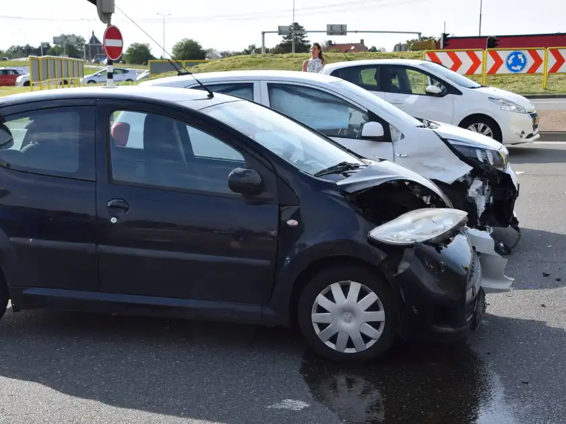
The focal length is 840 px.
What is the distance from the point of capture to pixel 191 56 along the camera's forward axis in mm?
62538

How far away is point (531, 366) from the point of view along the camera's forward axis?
465 centimetres

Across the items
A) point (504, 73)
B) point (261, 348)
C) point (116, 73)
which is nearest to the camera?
point (261, 348)

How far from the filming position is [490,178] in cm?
740

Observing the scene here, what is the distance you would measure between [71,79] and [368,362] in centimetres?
3314

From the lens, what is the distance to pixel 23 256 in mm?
5024

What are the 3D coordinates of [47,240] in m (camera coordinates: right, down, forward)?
(-1.41, 0.17, 4.98)

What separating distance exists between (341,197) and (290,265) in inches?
18.8

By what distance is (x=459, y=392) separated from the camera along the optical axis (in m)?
4.29

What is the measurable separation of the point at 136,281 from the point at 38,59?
26.0 meters

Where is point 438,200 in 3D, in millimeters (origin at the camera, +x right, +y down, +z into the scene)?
(948, -72, 5114)

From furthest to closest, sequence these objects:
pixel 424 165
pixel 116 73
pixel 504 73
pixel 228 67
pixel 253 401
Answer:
pixel 116 73 → pixel 228 67 → pixel 504 73 → pixel 424 165 → pixel 253 401

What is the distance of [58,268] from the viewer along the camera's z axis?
5000 millimetres

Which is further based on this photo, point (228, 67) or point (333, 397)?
point (228, 67)

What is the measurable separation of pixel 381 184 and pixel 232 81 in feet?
12.5

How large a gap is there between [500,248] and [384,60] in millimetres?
8209

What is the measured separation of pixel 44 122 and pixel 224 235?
1.38 metres

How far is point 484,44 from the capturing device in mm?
41858

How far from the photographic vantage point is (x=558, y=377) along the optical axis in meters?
4.48

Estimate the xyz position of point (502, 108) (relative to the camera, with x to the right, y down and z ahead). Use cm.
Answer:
(351, -167, 1349)

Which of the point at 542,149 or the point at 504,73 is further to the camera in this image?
the point at 504,73

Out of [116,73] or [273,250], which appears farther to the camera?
[116,73]

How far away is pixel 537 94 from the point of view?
90.4 feet
